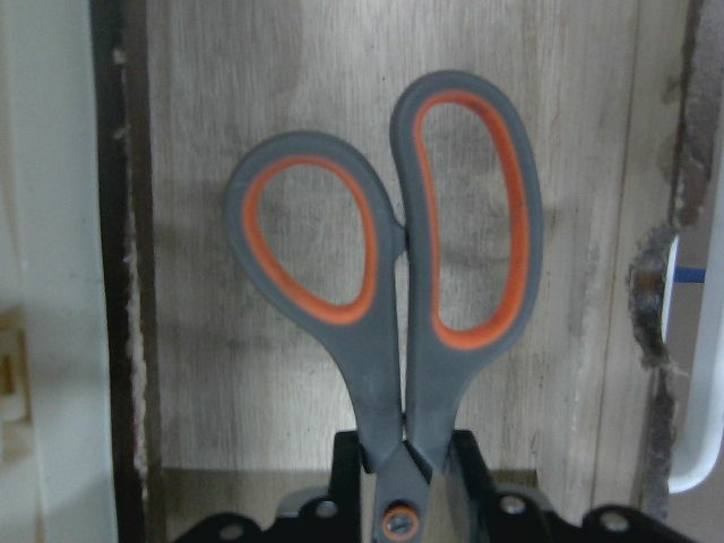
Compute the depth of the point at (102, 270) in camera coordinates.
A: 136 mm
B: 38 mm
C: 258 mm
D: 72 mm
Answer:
A
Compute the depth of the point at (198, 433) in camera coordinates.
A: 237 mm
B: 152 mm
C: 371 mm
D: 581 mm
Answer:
A
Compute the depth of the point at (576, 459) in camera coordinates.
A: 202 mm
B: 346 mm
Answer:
A
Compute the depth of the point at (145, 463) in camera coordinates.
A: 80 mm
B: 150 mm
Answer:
B
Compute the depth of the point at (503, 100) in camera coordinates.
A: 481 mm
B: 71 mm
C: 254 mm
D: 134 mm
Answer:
D
